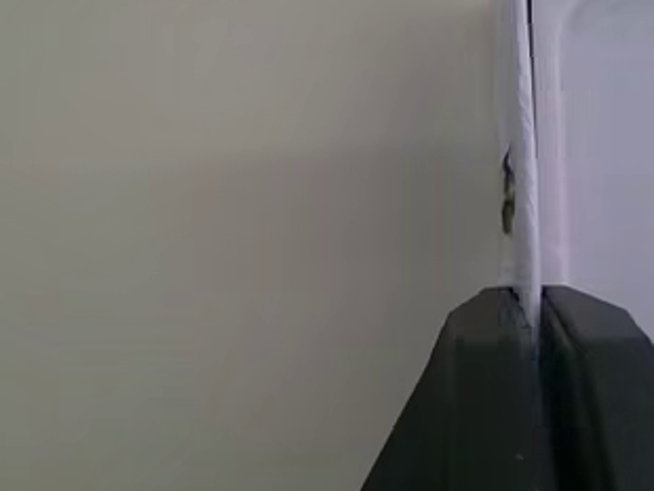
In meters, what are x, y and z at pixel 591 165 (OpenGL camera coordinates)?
(0.034, 0.011, -0.105)

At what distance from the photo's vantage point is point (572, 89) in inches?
4.26

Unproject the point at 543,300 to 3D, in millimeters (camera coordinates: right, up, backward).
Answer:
(23, -6, -86)

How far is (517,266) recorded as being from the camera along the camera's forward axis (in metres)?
0.102

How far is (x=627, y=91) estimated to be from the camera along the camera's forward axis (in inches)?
4.23

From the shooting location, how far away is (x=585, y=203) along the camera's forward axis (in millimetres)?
104

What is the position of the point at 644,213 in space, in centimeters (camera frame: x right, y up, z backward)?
(4.1, 0.4, -10.3)

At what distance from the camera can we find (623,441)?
0.203 feet

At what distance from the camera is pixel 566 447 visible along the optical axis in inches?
2.65

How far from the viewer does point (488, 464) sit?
6.3cm

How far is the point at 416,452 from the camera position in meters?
0.069

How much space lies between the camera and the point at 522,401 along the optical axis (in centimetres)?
6.9
